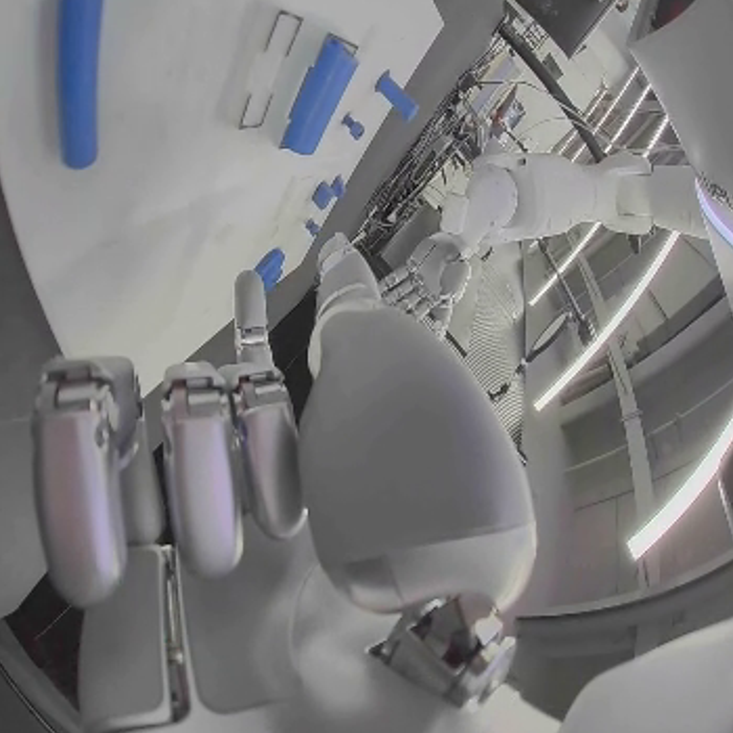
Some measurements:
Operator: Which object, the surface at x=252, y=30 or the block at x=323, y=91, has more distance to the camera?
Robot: The more distant is the block at x=323, y=91.
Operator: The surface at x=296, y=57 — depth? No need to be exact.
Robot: About 5 inches from the camera.
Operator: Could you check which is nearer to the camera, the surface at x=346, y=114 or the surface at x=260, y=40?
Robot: The surface at x=260, y=40 is closest.
